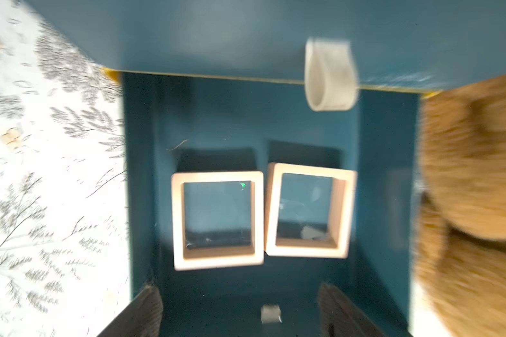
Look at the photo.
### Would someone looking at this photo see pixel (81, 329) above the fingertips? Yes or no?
no

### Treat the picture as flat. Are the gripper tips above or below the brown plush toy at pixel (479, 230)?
below

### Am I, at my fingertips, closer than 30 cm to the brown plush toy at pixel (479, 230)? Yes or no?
yes

